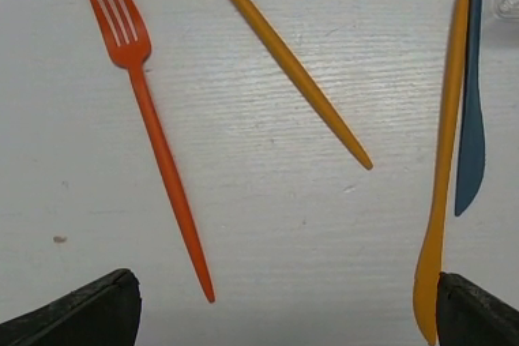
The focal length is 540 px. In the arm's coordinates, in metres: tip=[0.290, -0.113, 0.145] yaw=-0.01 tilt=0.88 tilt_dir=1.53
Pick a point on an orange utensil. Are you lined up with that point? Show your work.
Orange utensil: at (128, 42)
Going straight down, the gripper lands at: (285, 255)
Gap right in the picture ≈ -0.082 m
Gap up in the picture ≈ 0.111 m
Picture right, in the arm's axes = (cos(yaw), sin(yaw)) = (cos(-0.01), sin(-0.01)) = (1.000, -0.010)
Picture up, in the arm's axes = (-sin(yaw), cos(yaw)) = (0.010, 1.000)
Move = gap right · picture right + gap up · picture up = -0.082 · (1.000, -0.010) + 0.111 · (0.010, 1.000) = (-0.081, 0.112) m
Goal = tip + move = (0.290, -0.113) + (-0.081, 0.112) = (0.209, -0.001) m
Length of the move = √((-0.081)² + 0.112²) = 0.138 m
Lined up (within 0.02 m)? 0.138 ≥ 0.02, so no
